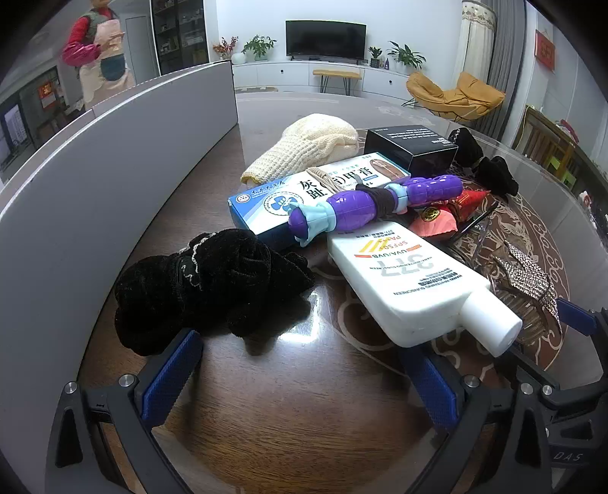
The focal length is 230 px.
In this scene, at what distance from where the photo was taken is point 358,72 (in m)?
1.977

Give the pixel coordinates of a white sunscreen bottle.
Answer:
(410, 281)

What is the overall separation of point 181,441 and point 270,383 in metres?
0.057

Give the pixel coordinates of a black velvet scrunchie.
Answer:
(205, 288)

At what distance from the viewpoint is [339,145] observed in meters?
0.178

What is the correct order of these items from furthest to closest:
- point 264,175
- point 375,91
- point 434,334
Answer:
point 375,91 → point 264,175 → point 434,334

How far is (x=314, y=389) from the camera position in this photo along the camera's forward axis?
3.73 inches

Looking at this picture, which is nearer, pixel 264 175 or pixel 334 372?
pixel 334 372

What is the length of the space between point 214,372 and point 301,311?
0.182 ft

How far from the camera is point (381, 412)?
85 mm

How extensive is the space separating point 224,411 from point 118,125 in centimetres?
18.5

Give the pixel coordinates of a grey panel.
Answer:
(94, 190)

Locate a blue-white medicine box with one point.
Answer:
(289, 198)

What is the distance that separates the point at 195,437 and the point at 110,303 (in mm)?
114

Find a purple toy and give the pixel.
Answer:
(372,202)

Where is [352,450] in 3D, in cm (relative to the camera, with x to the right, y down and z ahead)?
(2.4, 8.5, 7.6)

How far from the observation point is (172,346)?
0.288 feet

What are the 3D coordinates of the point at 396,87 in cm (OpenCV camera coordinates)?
(111.9, -195.1, 194.1)

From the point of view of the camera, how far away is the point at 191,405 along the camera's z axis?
0.293ft

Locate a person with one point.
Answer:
(98, 53)

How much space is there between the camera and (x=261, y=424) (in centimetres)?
8.5

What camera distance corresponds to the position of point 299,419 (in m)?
0.088

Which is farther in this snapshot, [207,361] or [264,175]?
[264,175]
